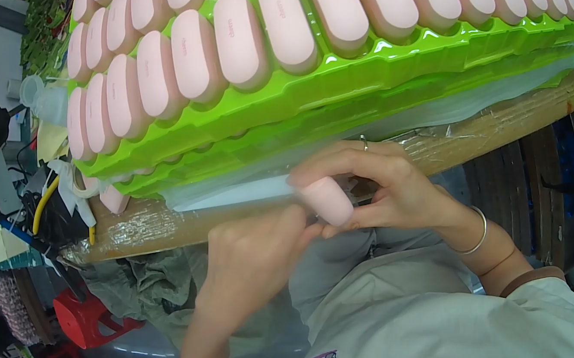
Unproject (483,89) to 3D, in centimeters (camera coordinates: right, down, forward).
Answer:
(17.7, -7.6, 18.0)

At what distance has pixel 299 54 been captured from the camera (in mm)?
125

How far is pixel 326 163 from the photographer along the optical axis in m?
0.170

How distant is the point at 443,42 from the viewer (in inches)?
4.66

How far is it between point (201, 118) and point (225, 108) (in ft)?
0.056

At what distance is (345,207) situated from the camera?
178 mm

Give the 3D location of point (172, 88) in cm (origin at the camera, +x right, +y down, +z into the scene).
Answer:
(-7.0, -5.4, 14.4)

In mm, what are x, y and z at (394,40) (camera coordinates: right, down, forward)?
(61, -78, 127)

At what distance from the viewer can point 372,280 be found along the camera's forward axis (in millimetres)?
368

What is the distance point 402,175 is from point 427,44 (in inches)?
3.49

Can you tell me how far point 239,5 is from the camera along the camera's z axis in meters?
0.128

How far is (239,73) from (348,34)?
0.202 feet

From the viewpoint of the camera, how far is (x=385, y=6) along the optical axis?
4.41 inches

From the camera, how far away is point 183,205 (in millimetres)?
267

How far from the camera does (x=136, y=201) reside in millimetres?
300
